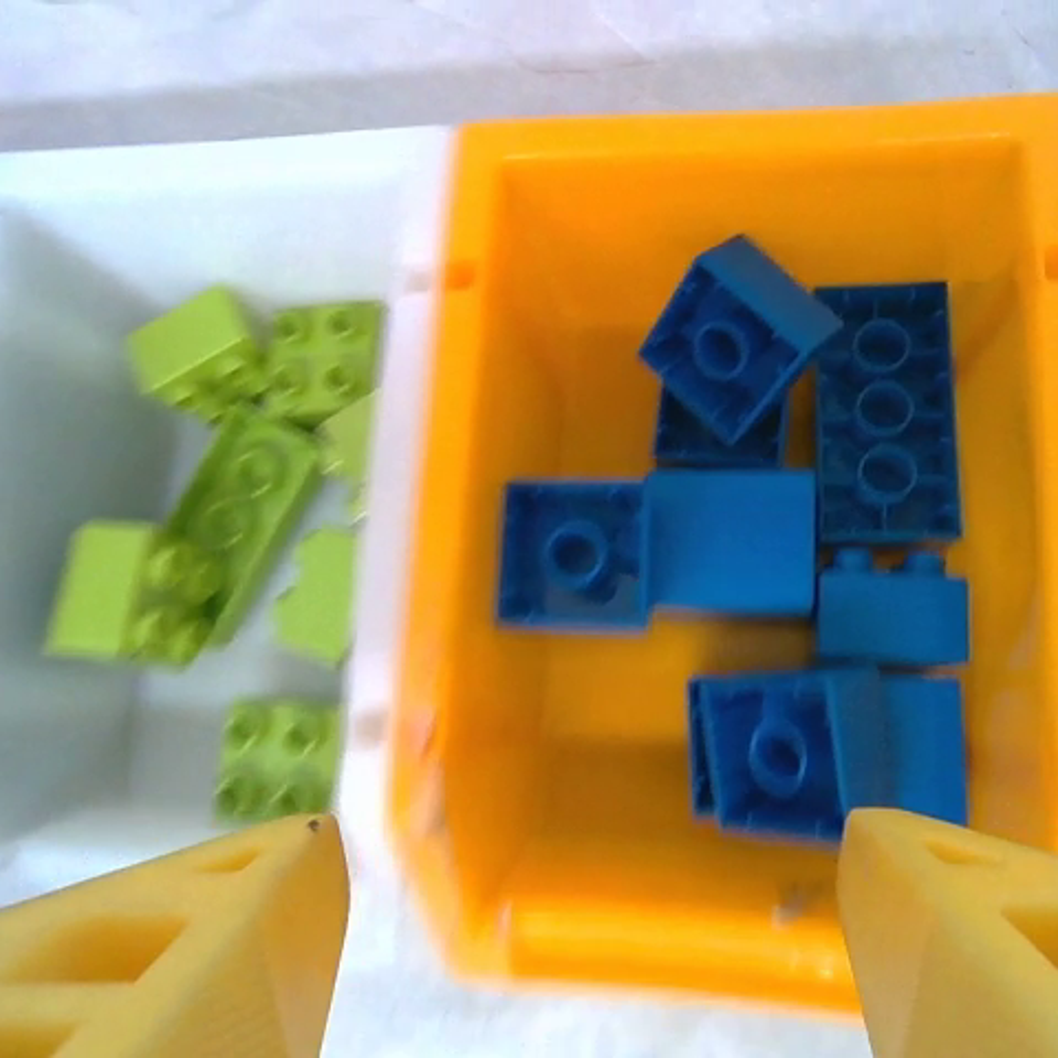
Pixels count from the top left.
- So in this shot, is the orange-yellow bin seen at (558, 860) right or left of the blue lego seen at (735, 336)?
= left
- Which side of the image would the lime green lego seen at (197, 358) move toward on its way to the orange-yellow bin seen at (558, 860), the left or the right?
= right
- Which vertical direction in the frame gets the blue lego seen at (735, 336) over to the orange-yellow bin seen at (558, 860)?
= down
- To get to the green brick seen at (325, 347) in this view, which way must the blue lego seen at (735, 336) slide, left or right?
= left
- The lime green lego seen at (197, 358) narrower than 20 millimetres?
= nope
